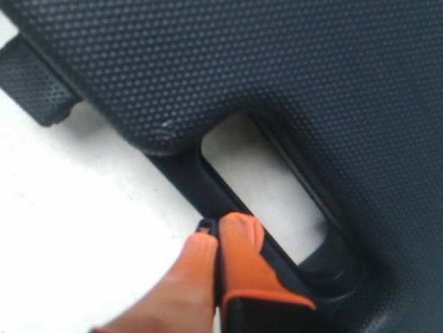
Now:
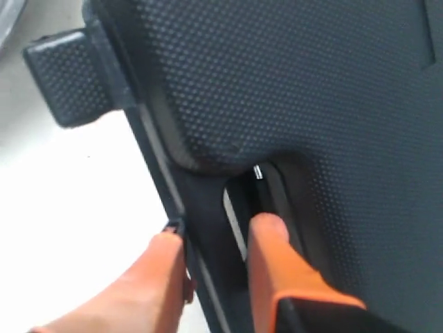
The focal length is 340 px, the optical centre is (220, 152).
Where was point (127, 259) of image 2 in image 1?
[42, 307]
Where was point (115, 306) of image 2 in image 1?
on the gripper
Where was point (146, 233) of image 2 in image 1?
[69, 274]
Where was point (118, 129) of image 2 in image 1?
[23, 127]
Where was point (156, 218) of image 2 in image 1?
[84, 255]
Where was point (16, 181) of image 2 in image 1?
out of view
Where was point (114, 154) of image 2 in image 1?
[17, 164]
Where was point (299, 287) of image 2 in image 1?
on the gripper
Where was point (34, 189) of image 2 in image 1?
out of view
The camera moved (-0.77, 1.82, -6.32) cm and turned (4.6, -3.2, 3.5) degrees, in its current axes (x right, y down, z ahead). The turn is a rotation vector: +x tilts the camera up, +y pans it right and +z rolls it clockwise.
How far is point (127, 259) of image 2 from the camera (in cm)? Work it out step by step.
Match in image 1: (42, 307)
Lens distortion: small
Corrected for the turn = (42, 307) rotated by (-4.6, 3.2, -3.5) degrees = (69, 347)
Parallax in y = 347 - 259 = 88 px
Pixels from centre = 347 - 152 = 195 px
Depth = (focal length * move down - pixels from centre * move ahead) / parallax = (340 * 1.82 - 195 * (-6.32)) / 88 = (618.8 - (-1232.4)) / 88 = 1851.2 / 88 = 21.0 cm
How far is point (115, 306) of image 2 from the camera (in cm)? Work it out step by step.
Match in image 1: it moves with the camera, so can't triangulate
Depth ~ 6.6 cm
